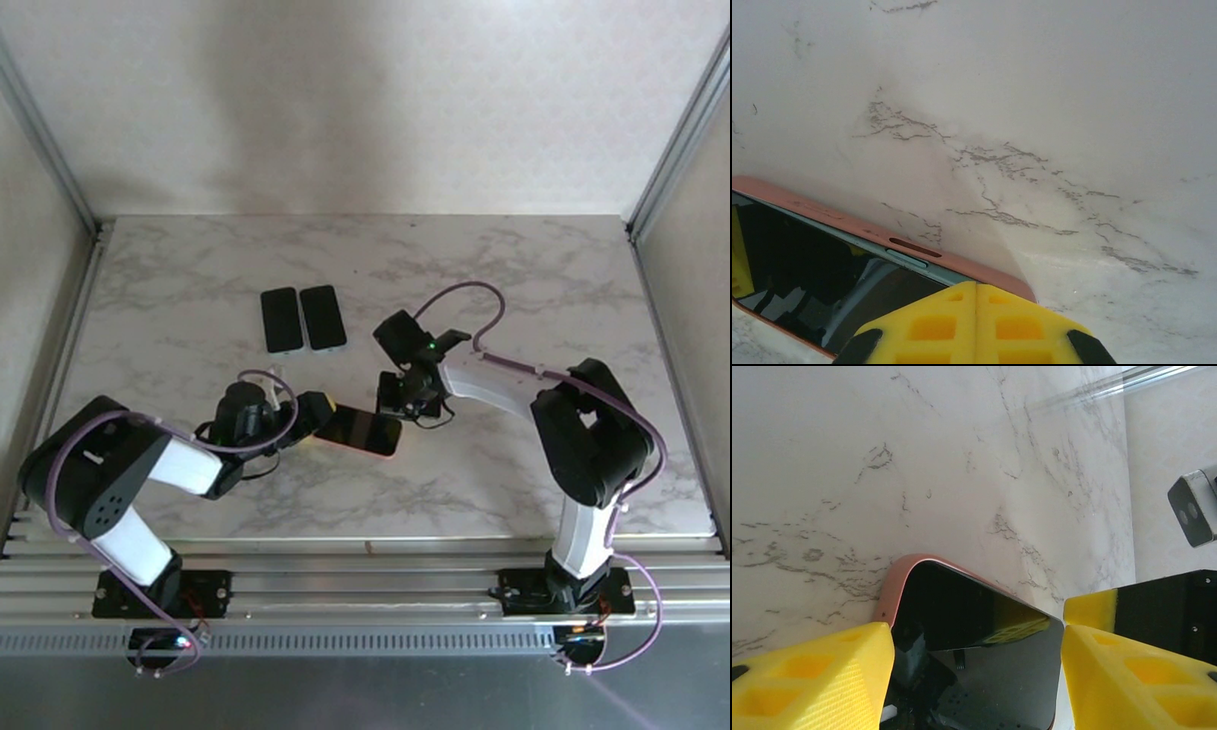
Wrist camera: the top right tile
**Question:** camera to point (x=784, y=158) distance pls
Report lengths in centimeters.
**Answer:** 12.8 centimeters or so.

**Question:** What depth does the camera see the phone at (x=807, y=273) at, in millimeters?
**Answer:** The camera is 132 millimeters from the phone at (x=807, y=273).

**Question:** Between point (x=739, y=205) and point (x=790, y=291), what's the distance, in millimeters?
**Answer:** Estimated: 45 millimeters.

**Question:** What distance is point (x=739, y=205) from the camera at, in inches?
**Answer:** Roughly 5.1 inches.

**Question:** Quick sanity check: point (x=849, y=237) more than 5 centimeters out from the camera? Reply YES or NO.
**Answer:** YES

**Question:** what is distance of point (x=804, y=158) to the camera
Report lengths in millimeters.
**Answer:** 125 millimeters.

